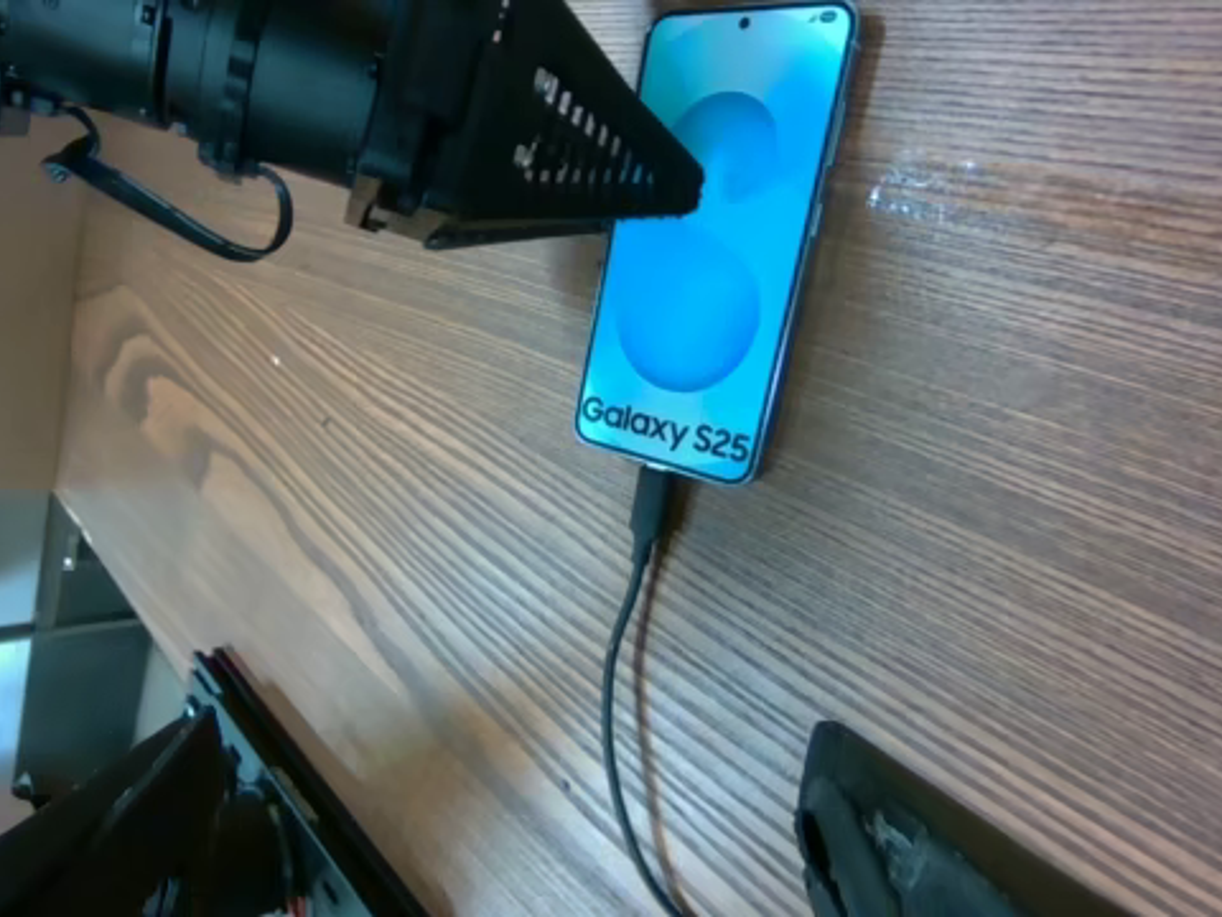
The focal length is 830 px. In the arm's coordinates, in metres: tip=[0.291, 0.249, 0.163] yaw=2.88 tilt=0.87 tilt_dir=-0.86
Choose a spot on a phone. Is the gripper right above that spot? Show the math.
Phone: pixel (742, 80)
Spot straight below the gripper: (973, 597)
Gap right in the image ≈ -0.060 m
Gap up in the image ≈ 0.154 m
Image right, in the arm's axes = (cos(yaw), sin(yaw)) = (cos(2.88), sin(2.88)) = (-0.966, 0.259)
Image up, in the arm's axes = (-sin(yaw), cos(yaw)) = (-0.259, -0.966)
Move = gap right × image right + gap up × image up = -0.060 × (-0.966, 0.259) + 0.154 × (-0.259, -0.966) = (0.018, -0.164) m
Target = tip + move = (0.291, 0.249) + (0.018, -0.164) = (0.309, 0.085) m
Length of the move = √(0.018² + (-0.164)²) = 0.165 m
Lined up (within 0.02 m)? 0.165 ≥ 0.02, so no
